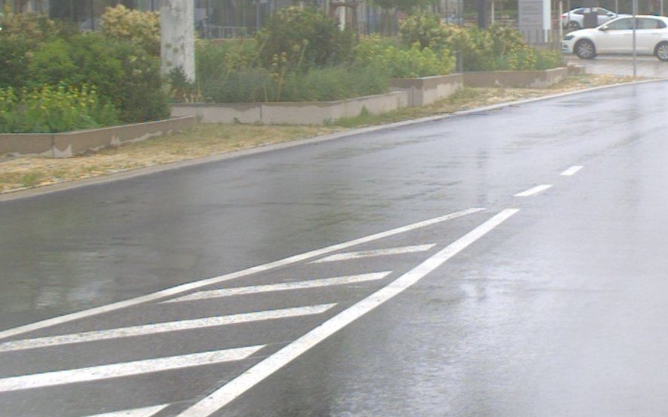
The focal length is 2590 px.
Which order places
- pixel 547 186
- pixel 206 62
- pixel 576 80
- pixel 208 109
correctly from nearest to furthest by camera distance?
pixel 547 186
pixel 208 109
pixel 206 62
pixel 576 80

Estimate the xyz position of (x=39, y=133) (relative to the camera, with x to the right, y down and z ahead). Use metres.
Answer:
(-3.12, -0.79, 27.69)

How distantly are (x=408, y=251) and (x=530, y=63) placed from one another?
38539 mm

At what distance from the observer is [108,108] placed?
29.4 m

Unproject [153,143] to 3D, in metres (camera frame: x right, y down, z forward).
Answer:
(-1.93, -0.69, 27.91)

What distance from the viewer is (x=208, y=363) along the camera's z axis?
36.4 ft

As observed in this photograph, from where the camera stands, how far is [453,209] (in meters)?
19.7

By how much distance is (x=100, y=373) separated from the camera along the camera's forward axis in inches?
422

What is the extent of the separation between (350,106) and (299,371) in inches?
973

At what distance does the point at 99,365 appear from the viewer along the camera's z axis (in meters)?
11.1

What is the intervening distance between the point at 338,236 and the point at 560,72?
37684 millimetres

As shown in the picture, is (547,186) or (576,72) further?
(576,72)

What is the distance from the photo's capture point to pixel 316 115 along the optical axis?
34895mm

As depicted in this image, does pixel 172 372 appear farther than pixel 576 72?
No

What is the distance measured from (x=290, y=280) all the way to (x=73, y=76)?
16.9 meters

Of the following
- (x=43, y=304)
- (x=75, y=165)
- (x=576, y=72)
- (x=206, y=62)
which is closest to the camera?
(x=43, y=304)

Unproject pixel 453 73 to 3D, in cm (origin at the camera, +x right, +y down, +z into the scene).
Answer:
(213, -240, 4615)

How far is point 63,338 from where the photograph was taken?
11766mm

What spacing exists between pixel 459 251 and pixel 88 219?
42.8 feet

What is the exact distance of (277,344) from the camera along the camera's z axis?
1185 cm

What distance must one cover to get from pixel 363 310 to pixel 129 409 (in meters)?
3.38

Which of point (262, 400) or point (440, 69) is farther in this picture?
point (440, 69)

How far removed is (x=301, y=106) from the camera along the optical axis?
117ft
